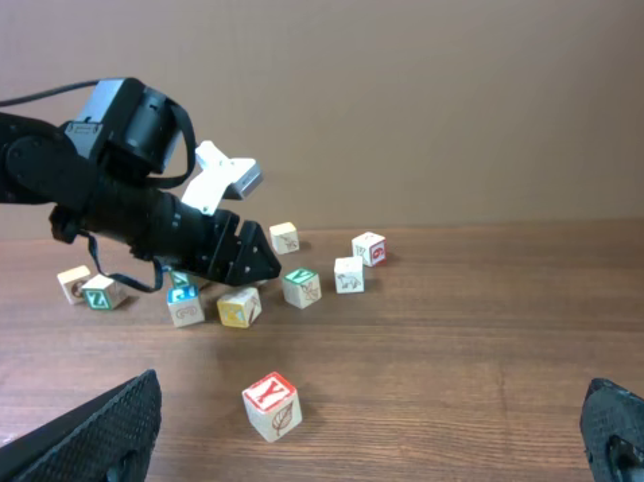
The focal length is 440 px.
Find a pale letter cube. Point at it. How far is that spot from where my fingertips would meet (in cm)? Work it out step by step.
Where the fingertips would meet: at (370, 399), depth ≈ 9.5 cm
Pale letter cube: at (272, 405), depth ≈ 30.5 cm
Ahead = object depth - fingertip depth = 30.5 - 9.5 = 21.0 cm
Right of the fingertips ≈ -6.9 cm
Down from the fingertips ≈ 8.2 cm
Total distance = sqrt(ahead^2 + right^2 + down^2) = sqrt(21.0^2 + (-6.9)^2 + 8.2^2) = 23.6 cm
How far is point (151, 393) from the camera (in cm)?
9.2
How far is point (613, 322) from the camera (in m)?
0.408
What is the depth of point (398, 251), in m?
0.573
